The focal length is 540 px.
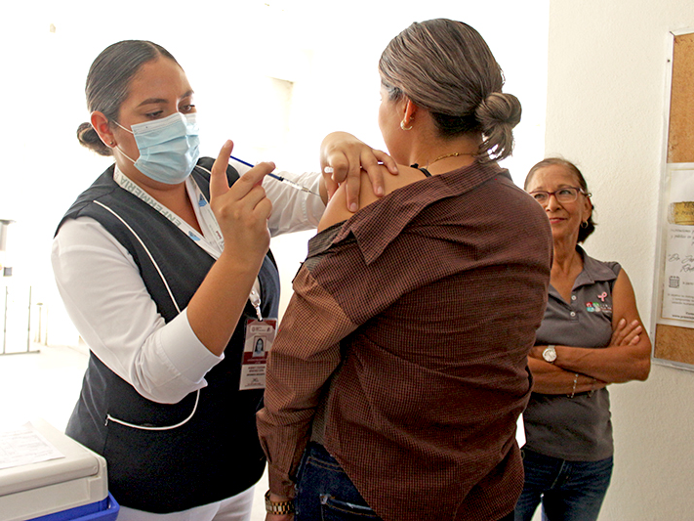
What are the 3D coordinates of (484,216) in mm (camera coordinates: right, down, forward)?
(225, -72, 883)

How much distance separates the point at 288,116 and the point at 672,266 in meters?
4.39

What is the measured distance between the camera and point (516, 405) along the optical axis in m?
0.99

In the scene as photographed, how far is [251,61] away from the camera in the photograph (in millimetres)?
5219

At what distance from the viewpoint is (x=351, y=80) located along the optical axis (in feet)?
15.6

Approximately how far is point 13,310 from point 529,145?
5.32m

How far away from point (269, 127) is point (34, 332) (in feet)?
11.5

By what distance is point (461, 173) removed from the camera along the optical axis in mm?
903

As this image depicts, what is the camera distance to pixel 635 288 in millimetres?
2023

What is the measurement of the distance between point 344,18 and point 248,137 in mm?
1462

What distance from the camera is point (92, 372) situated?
118 cm

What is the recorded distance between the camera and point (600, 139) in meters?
2.08

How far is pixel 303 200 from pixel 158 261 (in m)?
0.47

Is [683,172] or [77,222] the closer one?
[77,222]

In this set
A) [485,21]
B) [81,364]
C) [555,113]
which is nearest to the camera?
[555,113]

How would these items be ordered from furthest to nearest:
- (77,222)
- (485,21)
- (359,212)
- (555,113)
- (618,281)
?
(485,21), (555,113), (618,281), (77,222), (359,212)

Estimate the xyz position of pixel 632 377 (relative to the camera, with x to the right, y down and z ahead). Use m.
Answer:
(0.91, 0.38, 1.73)

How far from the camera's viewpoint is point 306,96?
17.8ft

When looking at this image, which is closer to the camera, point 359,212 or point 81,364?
point 359,212

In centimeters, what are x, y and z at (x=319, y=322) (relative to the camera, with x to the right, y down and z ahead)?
(-5, 10, 88)

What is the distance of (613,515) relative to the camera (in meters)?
2.06

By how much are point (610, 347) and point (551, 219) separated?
1.53 feet

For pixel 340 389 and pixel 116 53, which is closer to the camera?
pixel 340 389
